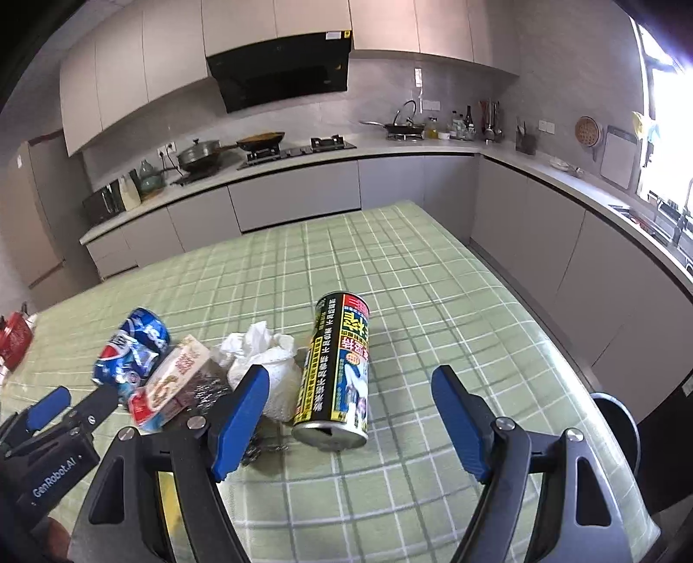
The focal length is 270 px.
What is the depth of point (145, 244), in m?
1.330
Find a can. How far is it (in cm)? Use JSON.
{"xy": [330, 419], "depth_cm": 14.7}
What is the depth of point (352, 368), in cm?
17.8
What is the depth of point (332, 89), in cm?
140.3
